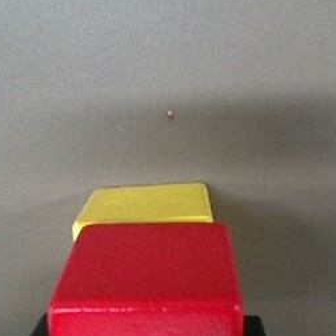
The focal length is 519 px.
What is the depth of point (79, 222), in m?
0.19
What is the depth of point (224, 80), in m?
0.21
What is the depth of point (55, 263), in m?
0.23
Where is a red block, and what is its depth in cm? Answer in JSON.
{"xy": [146, 333], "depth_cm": 13.3}
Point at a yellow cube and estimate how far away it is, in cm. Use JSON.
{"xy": [142, 206], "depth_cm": 20.3}
